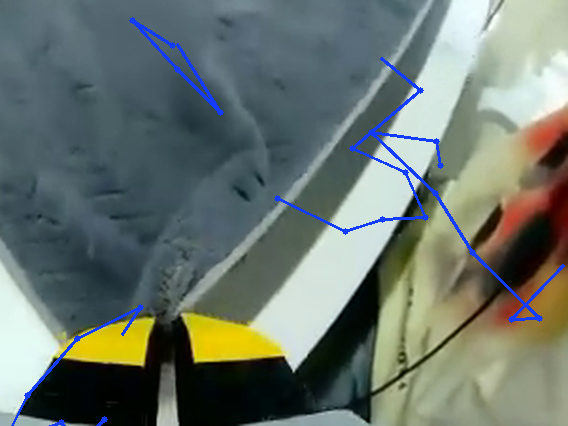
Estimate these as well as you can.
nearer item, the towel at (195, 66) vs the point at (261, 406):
The point at (261, 406)
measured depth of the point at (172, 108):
223 mm
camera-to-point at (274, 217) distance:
206 mm
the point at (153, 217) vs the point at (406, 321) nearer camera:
The point at (153, 217)
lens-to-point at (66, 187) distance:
183 mm
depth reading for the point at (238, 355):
93 mm
